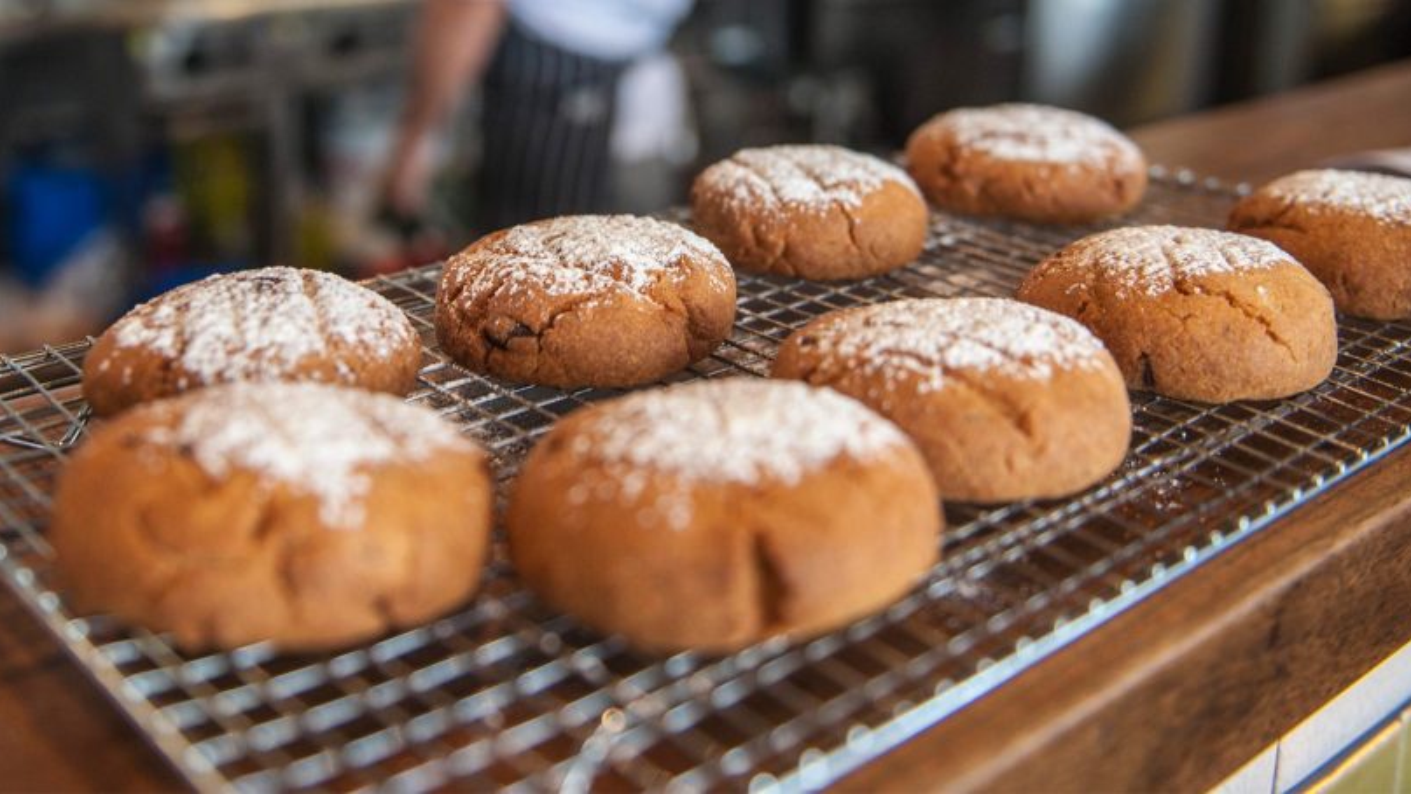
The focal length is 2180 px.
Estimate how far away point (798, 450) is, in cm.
46.4
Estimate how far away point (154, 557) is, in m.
0.442
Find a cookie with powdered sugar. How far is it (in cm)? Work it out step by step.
Position in the image: (722, 513)
Edges: (504, 520), (938, 506)
Apparent span = √((938 − 504)² + (520 − 506)²) = 434 px
Real span ≈ 9.0 cm
Distance from the camera = focal length × real span ÷ apparent span = 2180 × 9.0 ÷ 434 = 45.2 cm
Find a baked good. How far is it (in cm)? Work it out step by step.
Position in the image: (271, 516)
Edges: (53, 520), (490, 509)
Apparent span = √((490 − 53)² + (520 − 509)²) = 437 px
Real span ≈ 9.0 cm
Distance from the camera = focal length × real span ÷ apparent span = 2180 × 9.0 ÷ 437 = 44.9 cm
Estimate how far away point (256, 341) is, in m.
0.534
